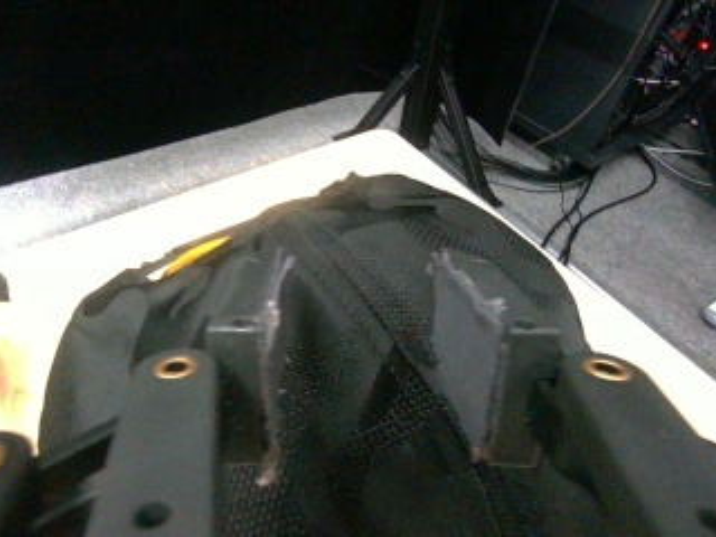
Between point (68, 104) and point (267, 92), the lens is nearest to point (68, 104).
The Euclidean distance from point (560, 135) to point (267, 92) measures 90 cm.
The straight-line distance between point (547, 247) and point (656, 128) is 72 cm.
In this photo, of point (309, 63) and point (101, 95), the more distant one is point (309, 63).
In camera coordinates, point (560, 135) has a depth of 156 cm.
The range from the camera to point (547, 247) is 143 cm.
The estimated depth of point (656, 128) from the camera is 176 cm.
